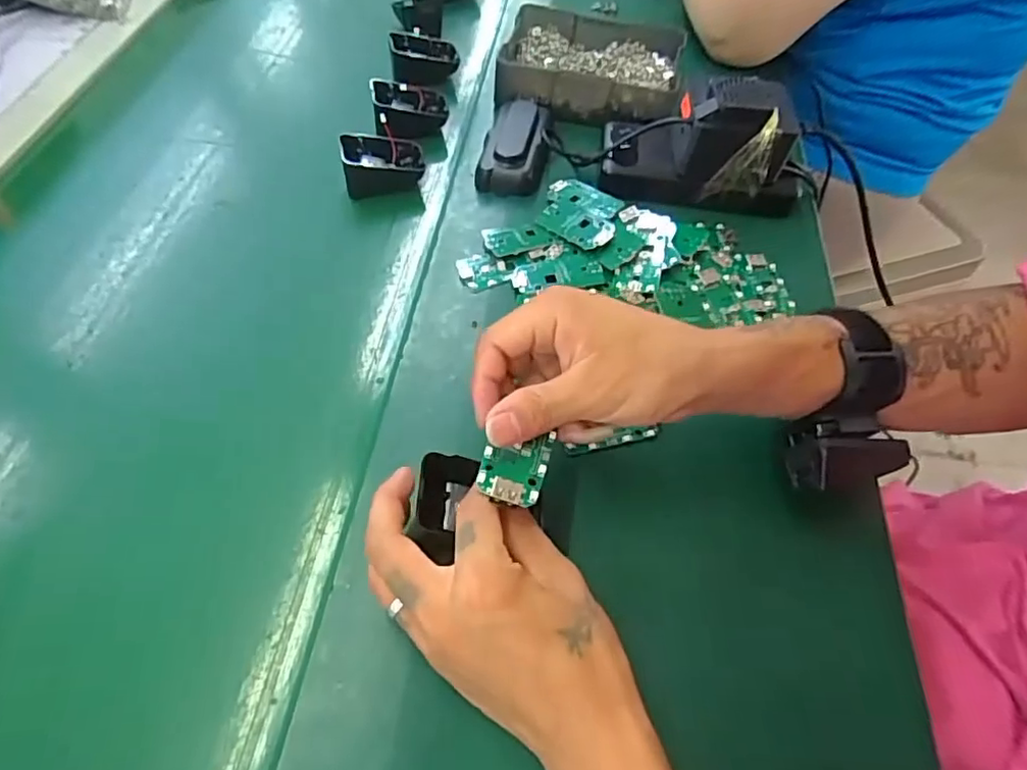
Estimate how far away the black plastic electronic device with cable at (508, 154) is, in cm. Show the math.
Endpoints: (532, 101), (501, 196)
True span ≈ 8.5 cm
Span in pixels = √((532 − 501)² + (196 − 101)²) = 100 px
Focal length ≈ 610 px
Distance = focal length × true span / span in pixels = 610 × 8.5 / 100 = 51.9 cm
